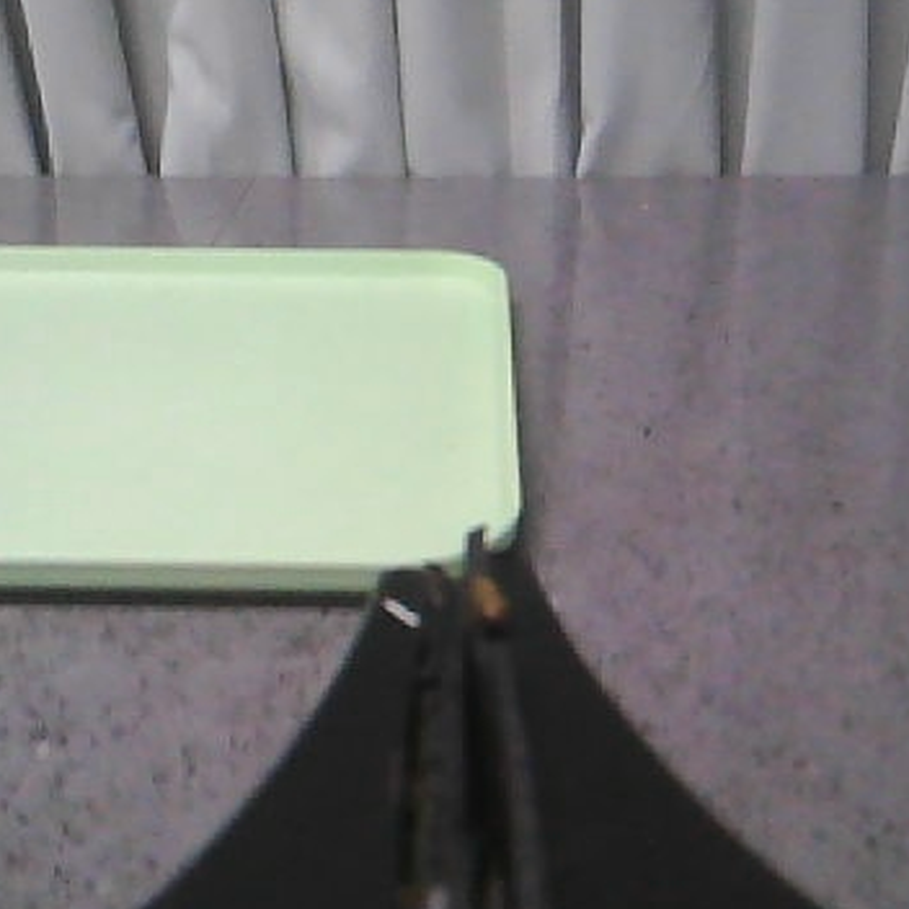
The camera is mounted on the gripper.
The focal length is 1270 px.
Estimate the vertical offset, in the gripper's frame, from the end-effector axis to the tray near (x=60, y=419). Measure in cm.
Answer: Down 11.4cm.
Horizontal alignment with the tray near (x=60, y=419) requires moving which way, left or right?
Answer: Left.
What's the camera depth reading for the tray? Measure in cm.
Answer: 43.1cm.
